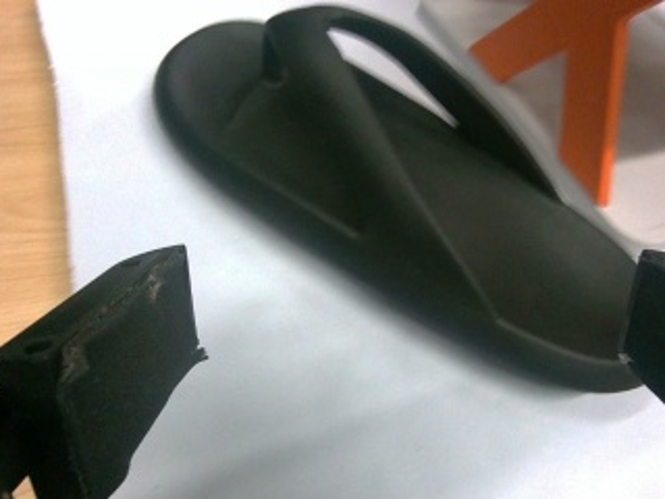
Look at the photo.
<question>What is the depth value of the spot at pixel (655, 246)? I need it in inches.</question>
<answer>9 in</answer>
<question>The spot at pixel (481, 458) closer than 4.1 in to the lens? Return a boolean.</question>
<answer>False</answer>
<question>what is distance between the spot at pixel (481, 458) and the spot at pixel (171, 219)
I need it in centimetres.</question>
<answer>16 cm</answer>
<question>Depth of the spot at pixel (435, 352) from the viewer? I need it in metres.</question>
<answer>0.19 m</answer>
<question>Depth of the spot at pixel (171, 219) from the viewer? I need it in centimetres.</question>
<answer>21 cm</answer>
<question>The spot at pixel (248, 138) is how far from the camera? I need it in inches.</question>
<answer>9 in</answer>
